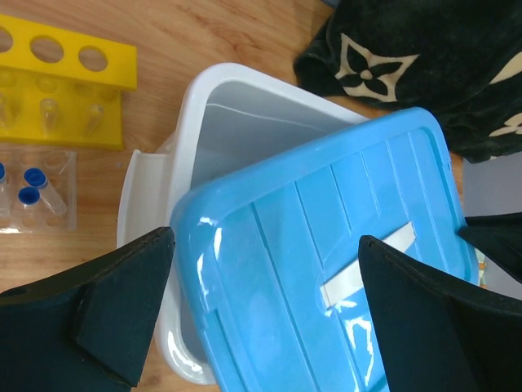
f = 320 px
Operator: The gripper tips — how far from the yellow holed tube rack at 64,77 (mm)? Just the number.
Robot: 224
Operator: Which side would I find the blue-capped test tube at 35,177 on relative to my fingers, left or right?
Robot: left
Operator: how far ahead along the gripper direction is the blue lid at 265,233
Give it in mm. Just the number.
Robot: 43
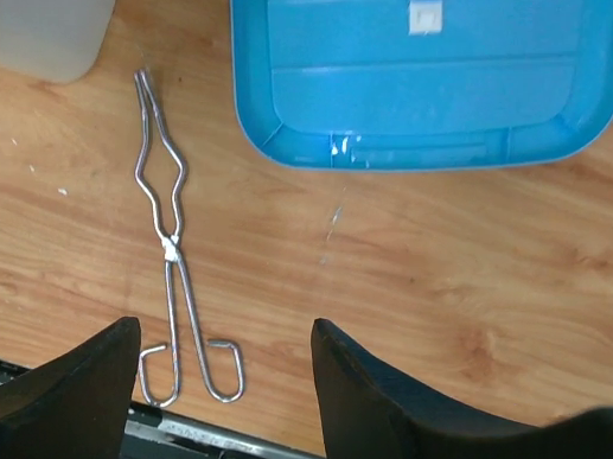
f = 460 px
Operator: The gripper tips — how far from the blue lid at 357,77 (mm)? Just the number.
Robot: 218
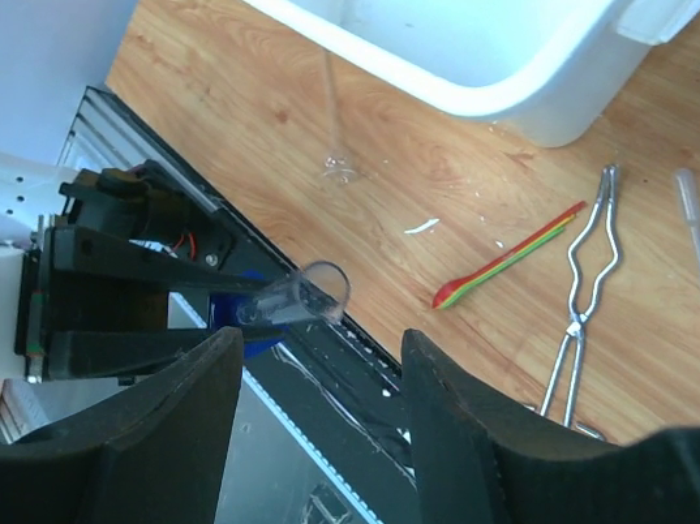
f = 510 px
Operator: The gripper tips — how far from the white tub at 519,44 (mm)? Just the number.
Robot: 362
